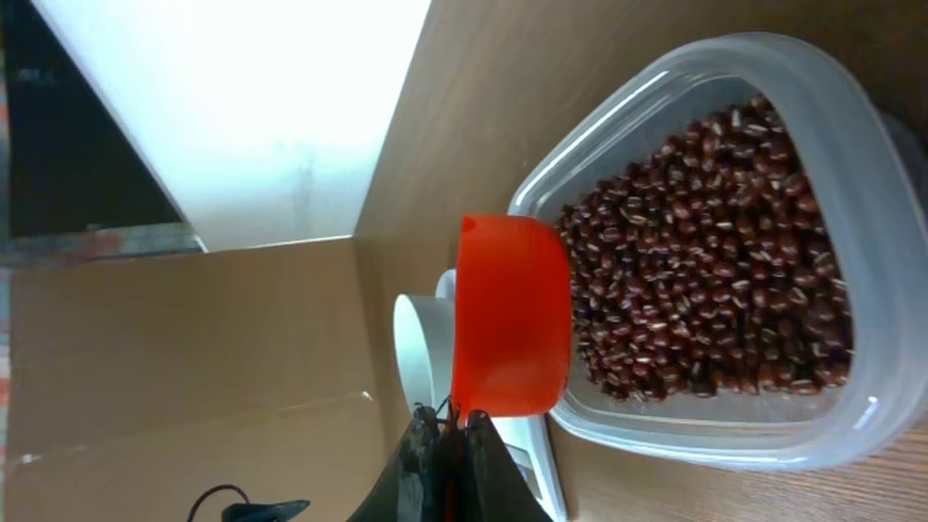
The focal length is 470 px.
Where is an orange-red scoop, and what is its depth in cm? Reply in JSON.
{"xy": [514, 273], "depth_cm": 11.0}
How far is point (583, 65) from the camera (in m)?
0.286
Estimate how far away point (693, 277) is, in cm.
16.7
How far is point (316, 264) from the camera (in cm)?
123.4
